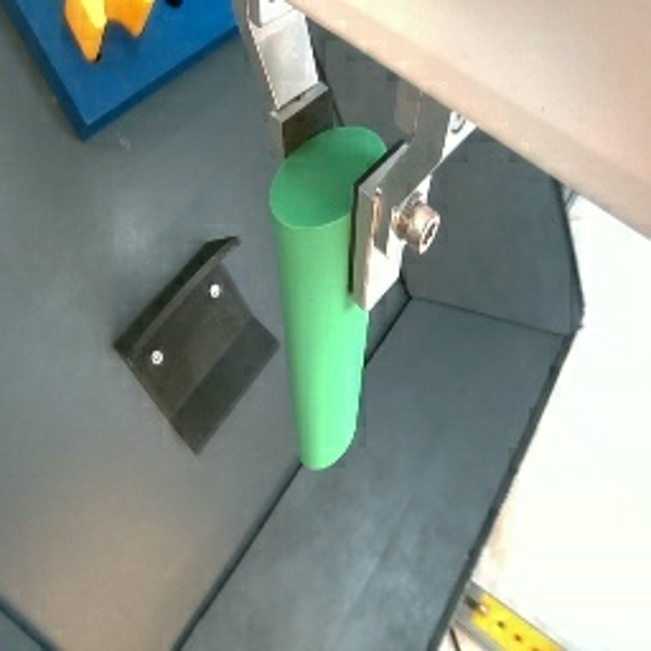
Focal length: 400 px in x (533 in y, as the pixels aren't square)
From where the picture was taken, point x=194, y=624 is about 43 cm away.
The estimated depth of point x=550, y=418 from the camera is 60 cm.
The distance from the camera to point x=499, y=298 exceeds that to point x=464, y=558 by 11 cm.
Looking through the camera, point x=75, y=336 is about 35 cm away.
Point x=464, y=558 and point x=82, y=321 are 44 cm apart.
The distance between the lens and point x=21, y=512 is 33 cm.
The range from the camera to point x=82, y=321 is 35 cm.
